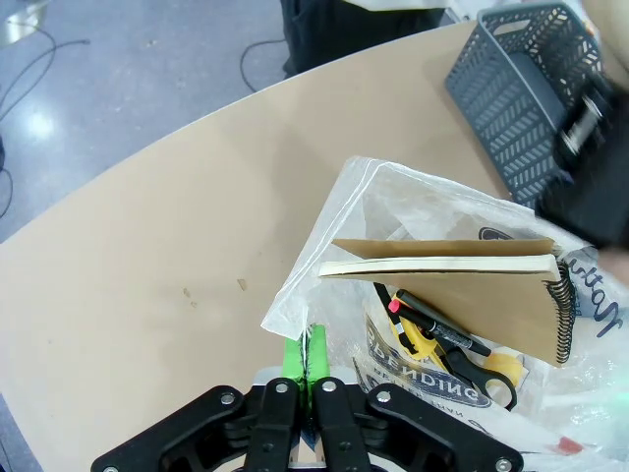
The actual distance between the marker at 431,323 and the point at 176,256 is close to 26 cm.
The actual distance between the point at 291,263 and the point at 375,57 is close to 29 cm.
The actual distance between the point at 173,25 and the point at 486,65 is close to 167 cm.
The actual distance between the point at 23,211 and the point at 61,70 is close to 76 cm.
